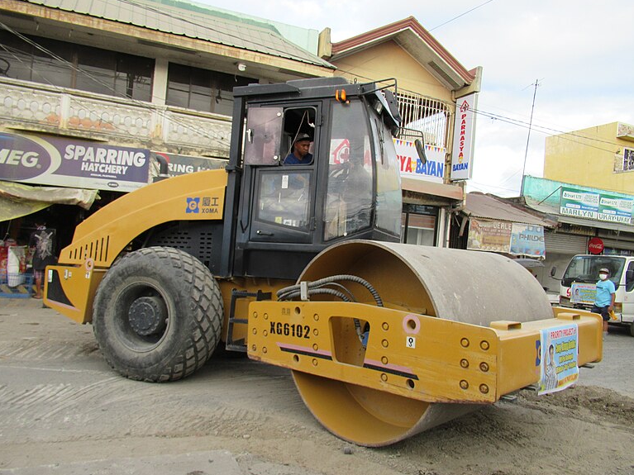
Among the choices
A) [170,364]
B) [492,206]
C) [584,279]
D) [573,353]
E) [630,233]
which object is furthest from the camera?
[630,233]

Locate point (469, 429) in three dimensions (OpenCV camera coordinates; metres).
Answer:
(1.15, 1.45, 3.76)

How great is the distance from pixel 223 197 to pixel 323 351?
78.3 inches

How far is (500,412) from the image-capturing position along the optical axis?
4.19 meters

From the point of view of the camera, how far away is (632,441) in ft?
12.4

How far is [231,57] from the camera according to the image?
11.7 metres

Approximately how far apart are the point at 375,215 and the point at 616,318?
974 centimetres

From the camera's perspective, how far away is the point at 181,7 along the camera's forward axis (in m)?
14.2

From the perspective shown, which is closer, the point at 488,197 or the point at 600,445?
the point at 600,445

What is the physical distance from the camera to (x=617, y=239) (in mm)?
20668

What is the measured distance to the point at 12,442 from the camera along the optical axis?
315 cm

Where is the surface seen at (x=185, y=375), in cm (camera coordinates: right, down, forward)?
(-116, 122, 438)

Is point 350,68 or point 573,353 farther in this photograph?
point 350,68

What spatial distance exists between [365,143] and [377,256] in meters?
1.00

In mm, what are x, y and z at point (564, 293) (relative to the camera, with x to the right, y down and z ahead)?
(6130, 1395, 12375)

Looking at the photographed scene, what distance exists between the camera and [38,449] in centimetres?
305

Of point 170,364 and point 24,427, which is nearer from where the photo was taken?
point 24,427

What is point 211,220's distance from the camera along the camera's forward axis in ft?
15.9

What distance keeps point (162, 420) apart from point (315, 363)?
4.00 feet

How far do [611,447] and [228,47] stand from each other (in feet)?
35.3

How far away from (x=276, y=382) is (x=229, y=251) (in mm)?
1353

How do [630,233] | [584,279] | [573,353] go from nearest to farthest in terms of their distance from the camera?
1. [573,353]
2. [584,279]
3. [630,233]

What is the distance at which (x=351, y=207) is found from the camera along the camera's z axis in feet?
13.7
